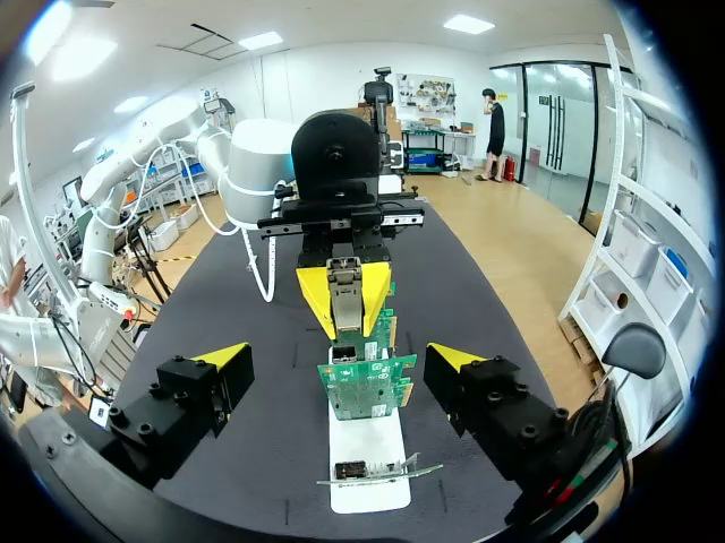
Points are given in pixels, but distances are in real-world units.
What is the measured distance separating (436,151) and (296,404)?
4203mm

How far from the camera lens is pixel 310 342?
336mm

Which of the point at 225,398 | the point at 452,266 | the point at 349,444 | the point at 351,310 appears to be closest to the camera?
the point at 225,398

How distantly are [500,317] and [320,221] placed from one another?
0.33 metres

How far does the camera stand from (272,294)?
41.0cm

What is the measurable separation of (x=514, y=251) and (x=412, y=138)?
2.89 meters

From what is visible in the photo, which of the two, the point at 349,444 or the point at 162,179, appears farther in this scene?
the point at 162,179

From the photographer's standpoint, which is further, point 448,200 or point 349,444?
point 448,200

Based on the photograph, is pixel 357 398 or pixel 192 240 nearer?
pixel 357 398

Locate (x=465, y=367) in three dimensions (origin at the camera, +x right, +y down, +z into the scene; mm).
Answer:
(42, 37, 72)

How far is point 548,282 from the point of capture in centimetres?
134.4

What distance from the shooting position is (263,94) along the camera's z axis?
3.15 m

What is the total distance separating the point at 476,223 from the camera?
84.68 inches

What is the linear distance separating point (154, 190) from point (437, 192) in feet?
12.12

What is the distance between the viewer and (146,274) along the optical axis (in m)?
1.25

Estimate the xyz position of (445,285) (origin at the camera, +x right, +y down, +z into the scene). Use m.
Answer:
(0.177, 0.039, 0.407)

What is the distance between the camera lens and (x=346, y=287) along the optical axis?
11.6 centimetres

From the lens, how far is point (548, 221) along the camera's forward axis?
211.9 cm

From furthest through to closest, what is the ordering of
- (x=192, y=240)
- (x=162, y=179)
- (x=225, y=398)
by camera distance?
(x=162, y=179) → (x=192, y=240) → (x=225, y=398)

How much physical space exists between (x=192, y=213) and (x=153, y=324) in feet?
10.60

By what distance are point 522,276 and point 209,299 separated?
189.1cm

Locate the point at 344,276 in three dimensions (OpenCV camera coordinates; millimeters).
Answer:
(-1, 6, 113)

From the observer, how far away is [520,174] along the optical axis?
330.1 centimetres
